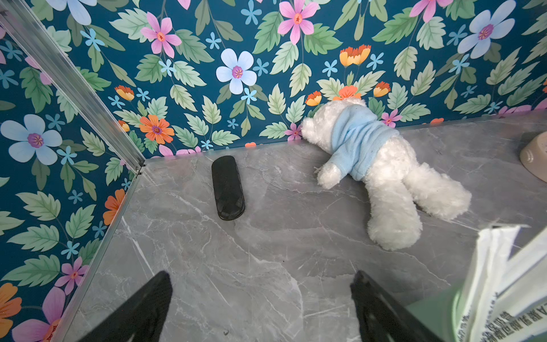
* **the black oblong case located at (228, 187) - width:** 6.1 centimetres
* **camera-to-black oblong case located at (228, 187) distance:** 40.4 centimetres
